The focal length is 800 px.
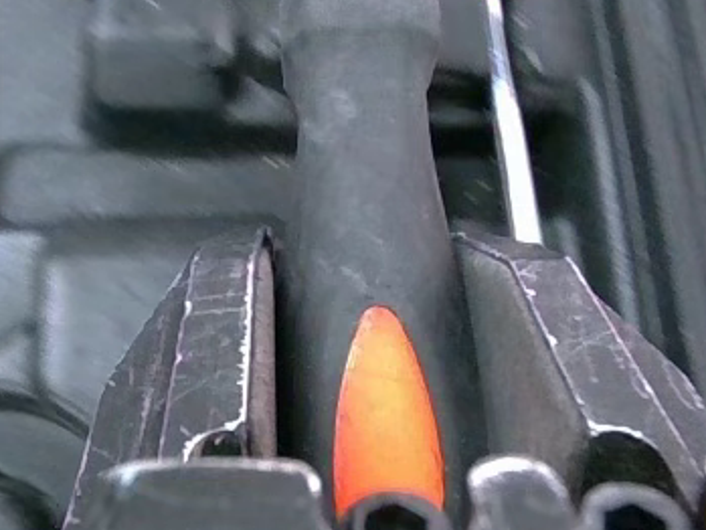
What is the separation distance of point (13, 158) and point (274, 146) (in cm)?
4.3

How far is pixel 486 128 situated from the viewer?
5.30 inches

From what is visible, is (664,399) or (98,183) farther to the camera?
(98,183)

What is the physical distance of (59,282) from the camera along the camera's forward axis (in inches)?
4.24

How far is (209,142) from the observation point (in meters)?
0.13

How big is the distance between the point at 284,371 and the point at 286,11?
1.76 inches

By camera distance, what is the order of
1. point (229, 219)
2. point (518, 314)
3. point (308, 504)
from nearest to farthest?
point (308, 504)
point (518, 314)
point (229, 219)

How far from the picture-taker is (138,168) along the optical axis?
131 mm

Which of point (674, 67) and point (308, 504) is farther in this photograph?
point (674, 67)

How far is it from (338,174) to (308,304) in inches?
0.61

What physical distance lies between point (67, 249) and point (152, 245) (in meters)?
0.01

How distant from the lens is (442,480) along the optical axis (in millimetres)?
72

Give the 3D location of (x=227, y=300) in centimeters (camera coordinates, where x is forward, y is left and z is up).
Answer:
(7.6, 1.2, -0.3)

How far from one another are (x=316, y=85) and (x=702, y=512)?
6.1cm

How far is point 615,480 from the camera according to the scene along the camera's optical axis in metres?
0.06

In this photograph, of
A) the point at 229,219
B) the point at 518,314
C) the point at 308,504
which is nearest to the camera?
the point at 308,504

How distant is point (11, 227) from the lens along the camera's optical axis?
0.12 m

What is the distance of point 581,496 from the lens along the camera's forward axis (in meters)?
0.06

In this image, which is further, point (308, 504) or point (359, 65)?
point (359, 65)

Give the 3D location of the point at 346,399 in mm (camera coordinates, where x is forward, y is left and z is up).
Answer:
(76, 1, -13)

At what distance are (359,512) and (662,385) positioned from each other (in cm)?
2.8

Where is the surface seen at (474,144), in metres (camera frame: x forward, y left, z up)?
(0.137, -0.020, 0.021)

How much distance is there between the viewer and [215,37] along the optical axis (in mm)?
121
